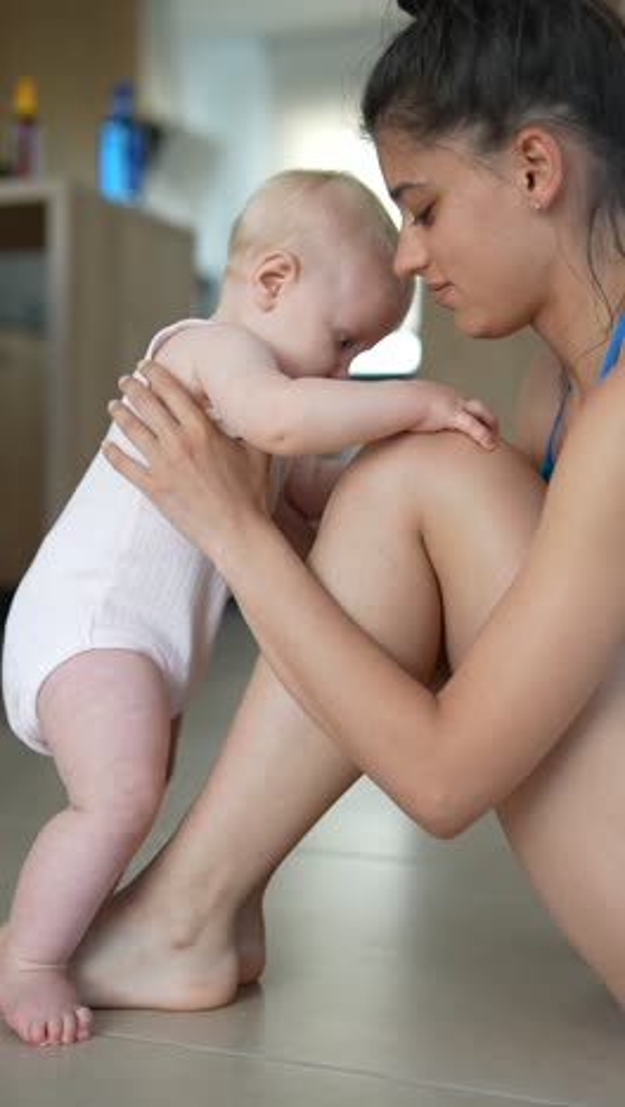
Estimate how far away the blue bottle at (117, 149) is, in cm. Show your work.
Opposite edges: (120, 82), (120, 202)
Actual size ≈ 31.0 cm
Size in pixels = 202 - 82 = 120 px
Focal length ≈ 1540 px
Depth = focal length * actual size / size in pixels = 1540 * 31.0 / 120 = 397.8 cm
